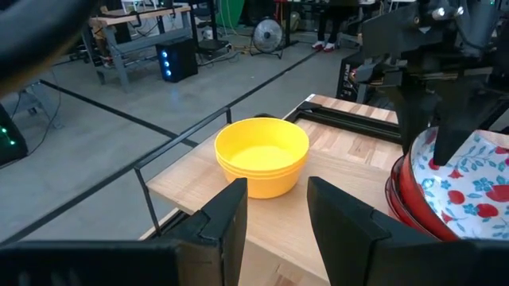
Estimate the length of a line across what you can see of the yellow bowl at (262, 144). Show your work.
Real size ≈ 11.8 cm
Opposite edges: (215, 144), (308, 144)
Size in pixels = 308 - 215 = 93 px
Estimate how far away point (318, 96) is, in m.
0.910
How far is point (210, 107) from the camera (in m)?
2.765
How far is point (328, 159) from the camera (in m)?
0.389
